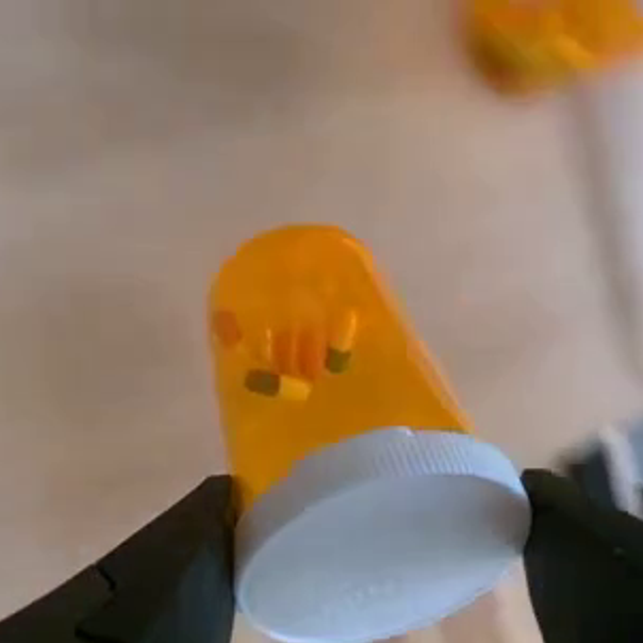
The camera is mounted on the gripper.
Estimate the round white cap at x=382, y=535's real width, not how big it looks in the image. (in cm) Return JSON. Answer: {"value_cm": 4.0}
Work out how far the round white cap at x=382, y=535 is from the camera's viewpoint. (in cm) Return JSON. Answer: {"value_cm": 9.4}
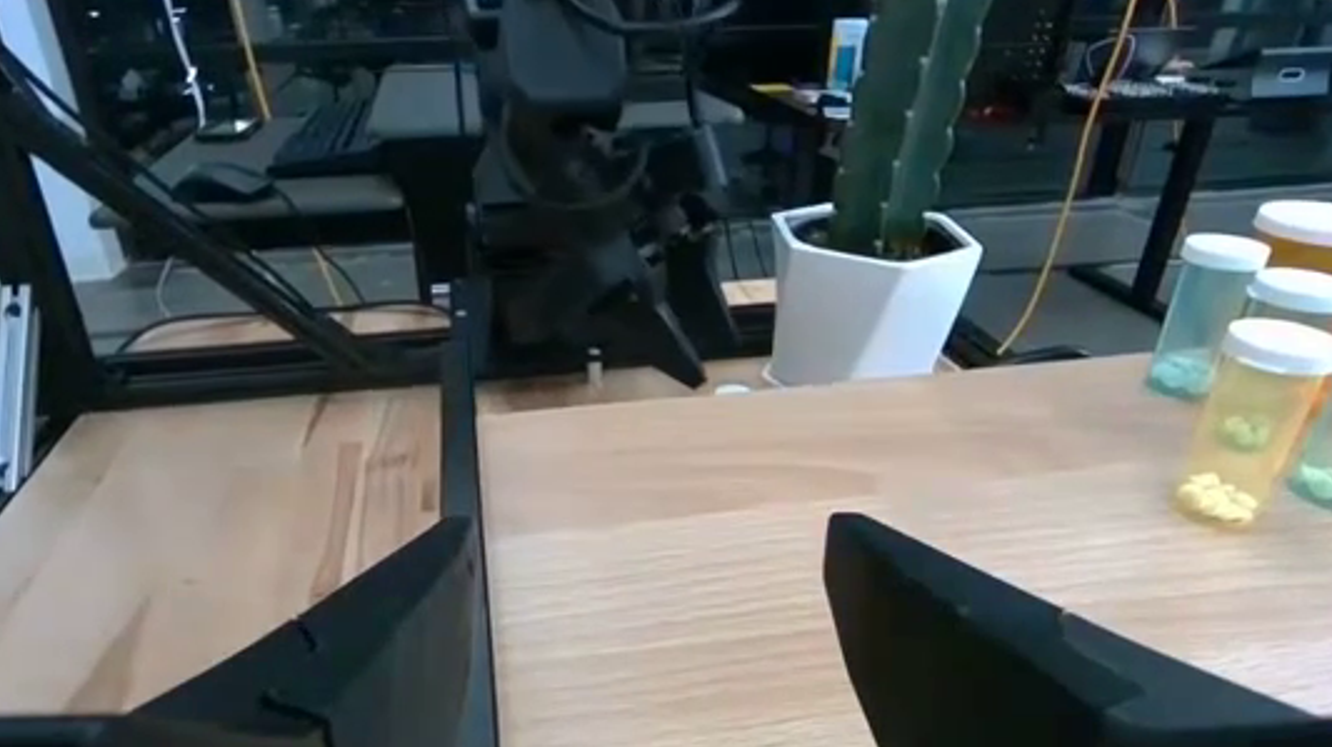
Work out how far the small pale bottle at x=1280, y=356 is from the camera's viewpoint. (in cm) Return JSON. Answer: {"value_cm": 22.3}
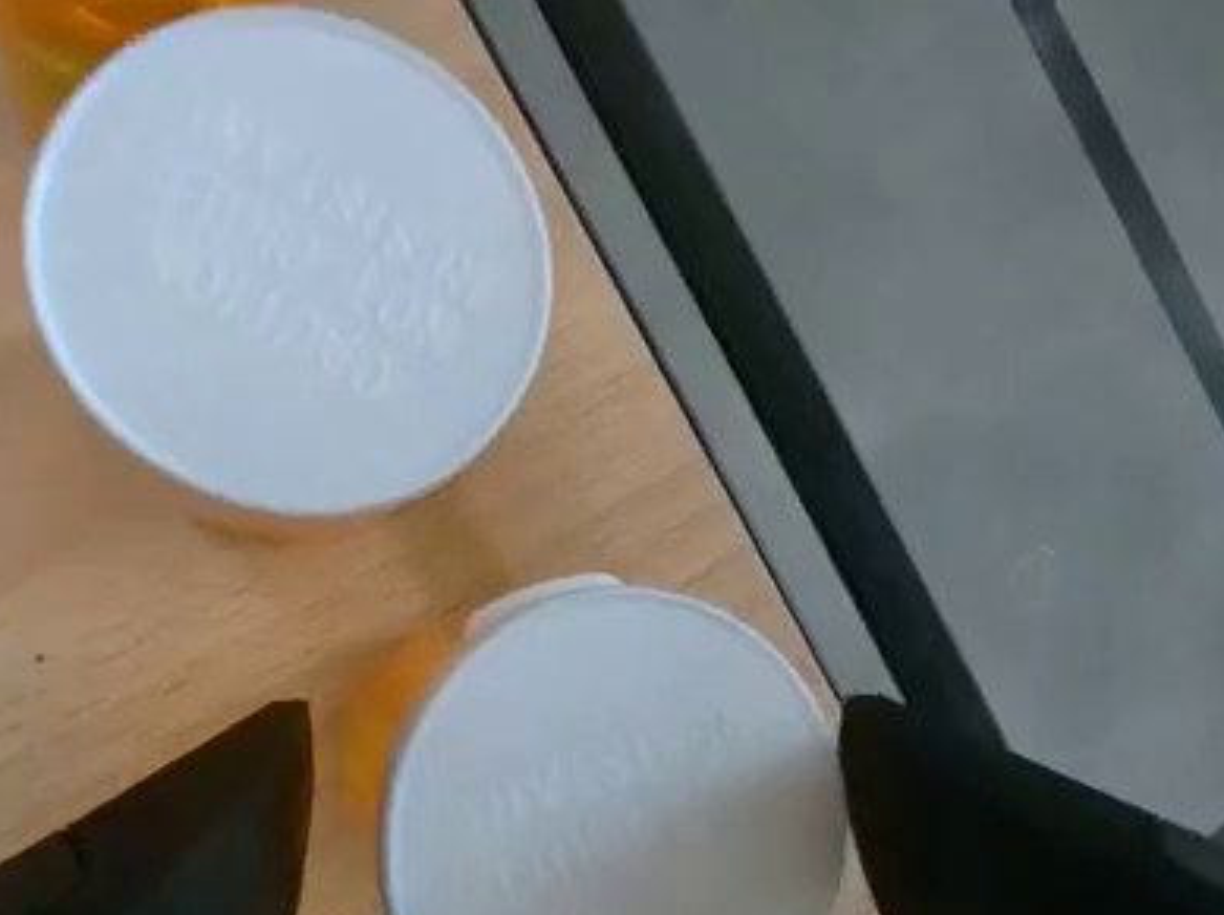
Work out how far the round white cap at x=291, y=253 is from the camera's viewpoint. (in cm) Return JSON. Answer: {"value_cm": 8.8}
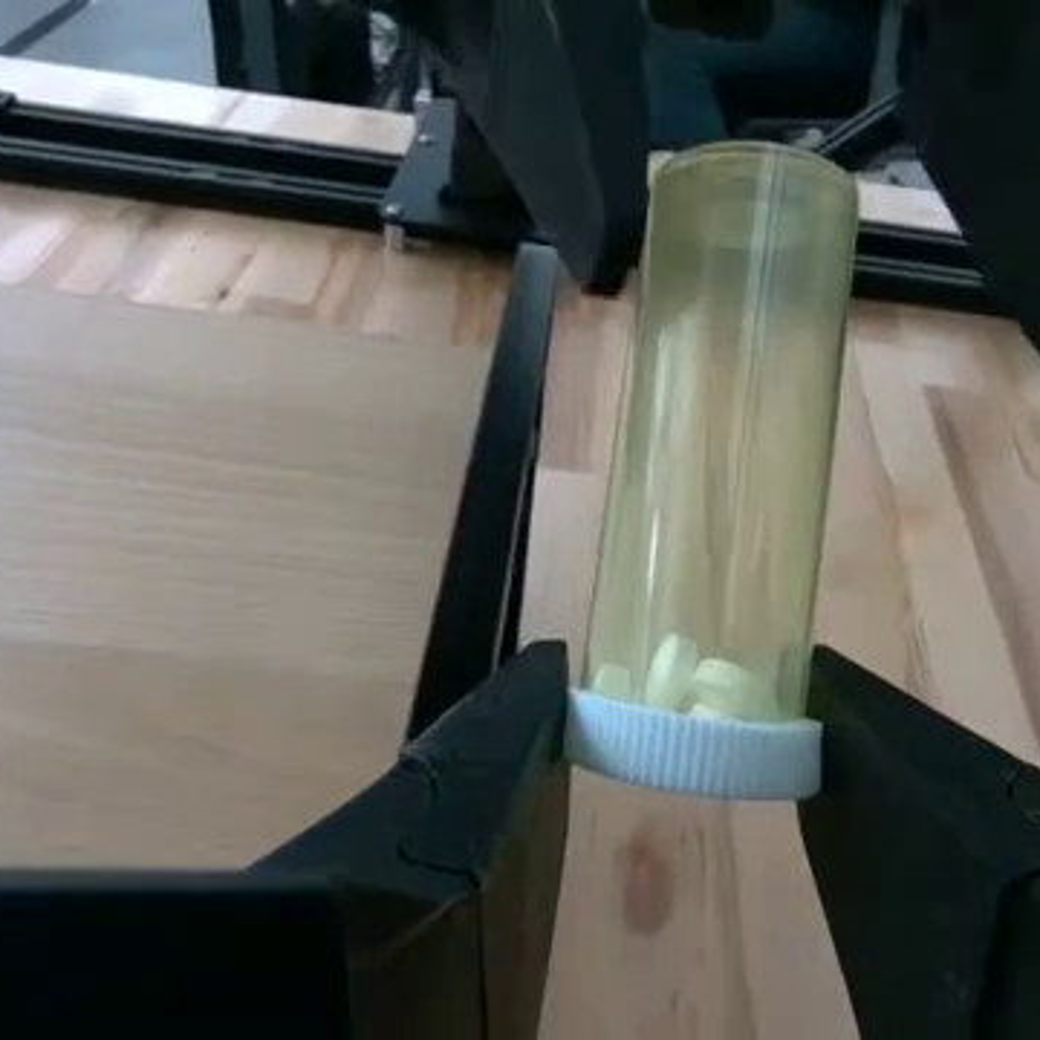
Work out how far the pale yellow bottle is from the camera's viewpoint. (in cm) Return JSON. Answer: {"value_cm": 8.5}
